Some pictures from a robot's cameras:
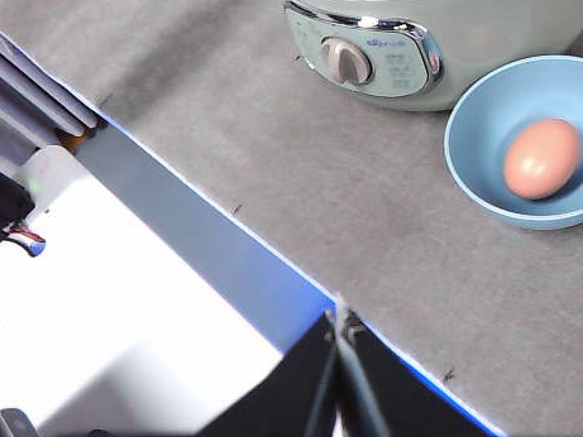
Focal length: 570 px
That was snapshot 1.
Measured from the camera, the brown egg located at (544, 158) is 35.2 cm away.
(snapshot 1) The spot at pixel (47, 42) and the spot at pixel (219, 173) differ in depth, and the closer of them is the spot at pixel (219, 173).
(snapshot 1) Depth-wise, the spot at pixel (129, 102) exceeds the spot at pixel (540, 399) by 25.0 cm.
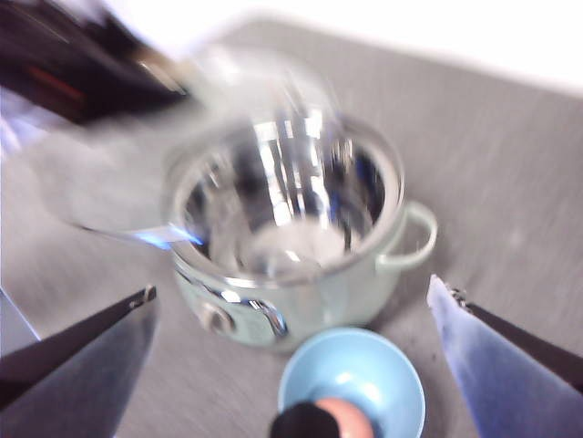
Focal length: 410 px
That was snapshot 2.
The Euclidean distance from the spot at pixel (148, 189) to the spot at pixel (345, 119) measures 33.7 cm.
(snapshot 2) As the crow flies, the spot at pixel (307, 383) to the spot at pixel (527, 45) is 64.0 cm.
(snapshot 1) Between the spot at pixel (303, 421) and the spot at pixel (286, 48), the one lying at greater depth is the spot at pixel (286, 48).
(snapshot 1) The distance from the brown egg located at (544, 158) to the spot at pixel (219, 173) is 26.6 cm.
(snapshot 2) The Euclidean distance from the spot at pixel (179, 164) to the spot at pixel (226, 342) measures 19.8 cm.
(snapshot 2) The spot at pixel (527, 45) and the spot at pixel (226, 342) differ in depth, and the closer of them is the spot at pixel (226, 342).
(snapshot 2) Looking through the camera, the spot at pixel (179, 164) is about 44.1 cm away.
